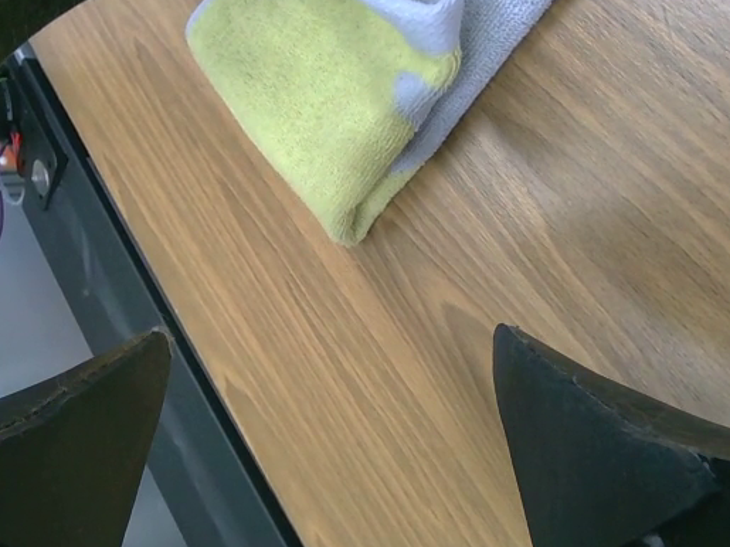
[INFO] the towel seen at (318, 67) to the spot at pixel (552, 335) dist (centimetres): 13.5
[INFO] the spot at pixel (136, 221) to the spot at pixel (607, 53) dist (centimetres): 31.7
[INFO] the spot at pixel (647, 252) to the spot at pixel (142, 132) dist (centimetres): 30.7
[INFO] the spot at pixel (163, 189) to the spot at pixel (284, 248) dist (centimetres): 11.7
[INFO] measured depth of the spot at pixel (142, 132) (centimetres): 35.8
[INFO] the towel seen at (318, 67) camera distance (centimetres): 21.8
